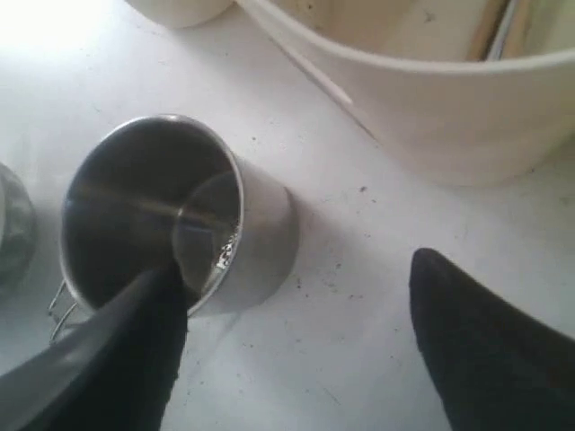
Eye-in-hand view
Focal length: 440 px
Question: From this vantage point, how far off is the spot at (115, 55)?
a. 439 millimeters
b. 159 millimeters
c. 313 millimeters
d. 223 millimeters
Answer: c

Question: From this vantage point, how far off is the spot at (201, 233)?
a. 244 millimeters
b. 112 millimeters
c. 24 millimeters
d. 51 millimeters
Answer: a

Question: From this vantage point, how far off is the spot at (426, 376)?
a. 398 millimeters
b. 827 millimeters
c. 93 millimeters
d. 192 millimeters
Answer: d

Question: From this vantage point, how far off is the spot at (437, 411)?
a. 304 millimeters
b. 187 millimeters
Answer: b

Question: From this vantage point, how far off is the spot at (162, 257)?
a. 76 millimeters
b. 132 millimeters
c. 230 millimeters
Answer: c

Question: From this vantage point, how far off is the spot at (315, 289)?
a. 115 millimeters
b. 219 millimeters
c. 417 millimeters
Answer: b

